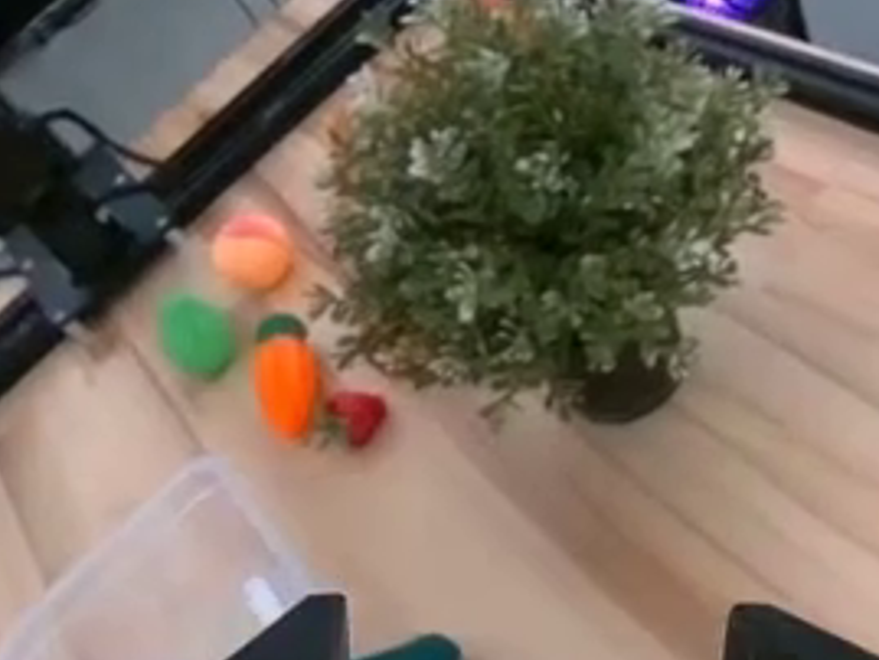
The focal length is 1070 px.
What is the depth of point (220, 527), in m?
0.62
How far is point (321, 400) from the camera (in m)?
0.65
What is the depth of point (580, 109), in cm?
41.4
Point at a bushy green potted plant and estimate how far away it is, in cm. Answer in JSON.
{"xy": [537, 187], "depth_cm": 39.0}
